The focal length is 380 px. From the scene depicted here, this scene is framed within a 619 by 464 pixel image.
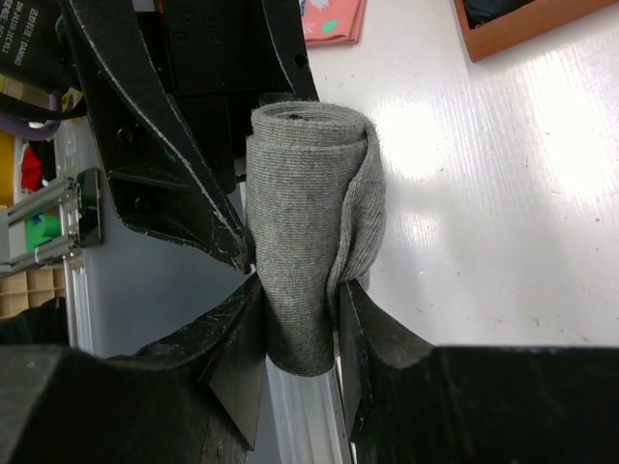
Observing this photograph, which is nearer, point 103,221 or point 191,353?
point 191,353

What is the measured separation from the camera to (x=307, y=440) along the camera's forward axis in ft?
1.516

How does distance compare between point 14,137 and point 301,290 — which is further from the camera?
point 14,137

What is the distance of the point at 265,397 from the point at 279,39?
44.9 centimetres

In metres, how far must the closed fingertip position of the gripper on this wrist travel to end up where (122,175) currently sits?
0.085

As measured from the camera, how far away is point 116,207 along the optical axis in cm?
16.4

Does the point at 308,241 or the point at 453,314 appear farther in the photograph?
the point at 453,314

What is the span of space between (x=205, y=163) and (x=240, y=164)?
0.241 feet

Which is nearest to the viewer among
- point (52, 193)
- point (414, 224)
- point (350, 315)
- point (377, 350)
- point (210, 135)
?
point (377, 350)

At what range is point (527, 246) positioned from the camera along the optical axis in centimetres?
35.3

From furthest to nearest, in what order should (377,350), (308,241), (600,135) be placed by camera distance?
(600,135) → (308,241) → (377,350)

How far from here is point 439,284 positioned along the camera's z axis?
0.393 metres

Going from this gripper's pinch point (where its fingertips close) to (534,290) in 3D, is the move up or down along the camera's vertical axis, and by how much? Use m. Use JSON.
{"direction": "down", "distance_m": 0.037}

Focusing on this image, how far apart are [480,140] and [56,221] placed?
0.838m

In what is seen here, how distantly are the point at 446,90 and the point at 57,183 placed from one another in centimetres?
75.4

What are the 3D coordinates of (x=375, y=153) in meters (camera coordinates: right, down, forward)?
(0.019, -0.025, 0.124)

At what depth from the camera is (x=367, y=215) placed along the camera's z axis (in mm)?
128

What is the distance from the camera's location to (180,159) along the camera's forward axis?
131 mm

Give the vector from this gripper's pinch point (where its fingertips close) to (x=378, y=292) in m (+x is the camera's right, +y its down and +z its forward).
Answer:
(0.074, 0.051, 0.277)

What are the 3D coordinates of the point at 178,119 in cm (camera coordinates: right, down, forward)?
(-5.0, -4.0, 13.6)

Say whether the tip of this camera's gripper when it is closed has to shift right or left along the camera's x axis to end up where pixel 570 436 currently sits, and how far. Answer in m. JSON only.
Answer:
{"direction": "right", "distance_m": 0.025}

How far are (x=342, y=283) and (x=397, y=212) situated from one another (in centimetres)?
30.5

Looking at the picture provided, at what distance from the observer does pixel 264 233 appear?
0.122m

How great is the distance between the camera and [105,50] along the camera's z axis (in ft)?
0.429

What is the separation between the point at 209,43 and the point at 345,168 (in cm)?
10.1

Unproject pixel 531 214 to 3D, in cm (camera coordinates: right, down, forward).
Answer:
(20.0, -1.5, 35.2)

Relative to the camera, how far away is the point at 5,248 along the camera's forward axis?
0.856 meters
